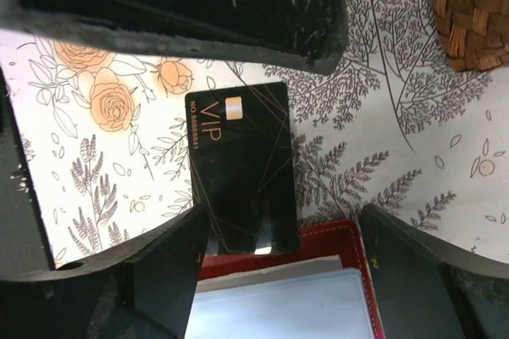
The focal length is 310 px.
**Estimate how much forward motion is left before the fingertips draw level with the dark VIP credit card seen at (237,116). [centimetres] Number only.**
4.0

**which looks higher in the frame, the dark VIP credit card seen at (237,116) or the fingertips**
the dark VIP credit card seen at (237,116)

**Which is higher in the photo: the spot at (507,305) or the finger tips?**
the finger tips

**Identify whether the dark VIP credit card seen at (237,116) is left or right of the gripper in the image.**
left

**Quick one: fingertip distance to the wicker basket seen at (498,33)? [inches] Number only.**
4.3

